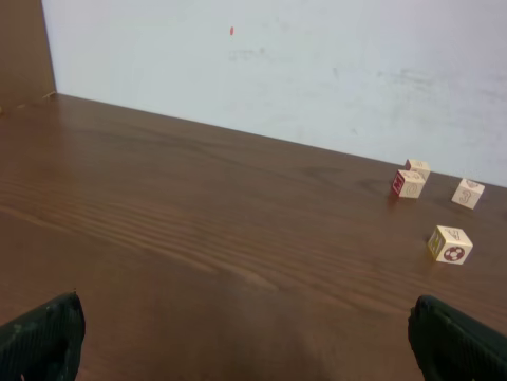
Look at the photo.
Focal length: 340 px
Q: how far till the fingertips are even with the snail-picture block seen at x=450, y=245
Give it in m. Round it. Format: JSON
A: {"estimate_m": 0.24}
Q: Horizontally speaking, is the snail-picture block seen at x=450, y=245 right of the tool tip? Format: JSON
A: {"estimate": true}
